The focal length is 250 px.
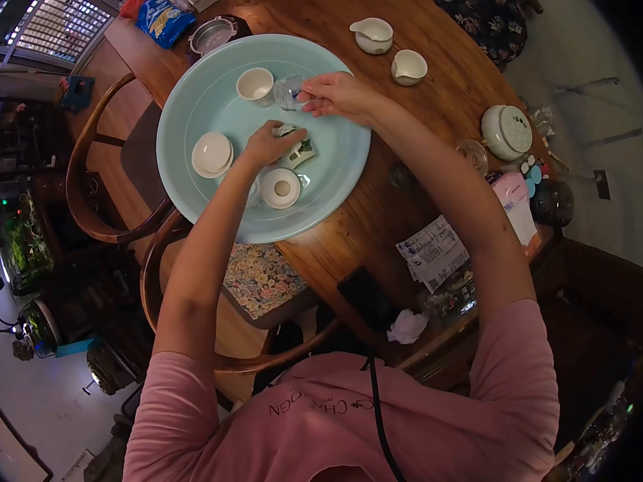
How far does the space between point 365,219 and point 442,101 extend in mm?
352

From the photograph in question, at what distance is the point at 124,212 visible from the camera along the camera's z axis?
49.86 inches

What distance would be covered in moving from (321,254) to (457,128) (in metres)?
0.452

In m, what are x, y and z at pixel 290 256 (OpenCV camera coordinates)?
(-0.071, 0.035, 0.556)

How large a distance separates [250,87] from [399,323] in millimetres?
652

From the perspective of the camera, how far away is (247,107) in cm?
48.3

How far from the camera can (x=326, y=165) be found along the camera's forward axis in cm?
48.8

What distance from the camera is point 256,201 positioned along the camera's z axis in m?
0.476

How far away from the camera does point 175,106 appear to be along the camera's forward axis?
0.368 meters

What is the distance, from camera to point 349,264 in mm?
557

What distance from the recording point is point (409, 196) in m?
0.503

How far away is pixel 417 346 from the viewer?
0.554m

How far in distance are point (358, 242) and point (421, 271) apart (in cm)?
15.3

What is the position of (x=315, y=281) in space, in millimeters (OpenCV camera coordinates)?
(-14, 92, 565)

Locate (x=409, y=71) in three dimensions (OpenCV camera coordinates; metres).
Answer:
(0.190, -0.342, 0.395)

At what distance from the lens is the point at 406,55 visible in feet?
1.252

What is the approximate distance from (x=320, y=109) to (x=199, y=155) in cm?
26.6

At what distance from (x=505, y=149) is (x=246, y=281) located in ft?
3.013
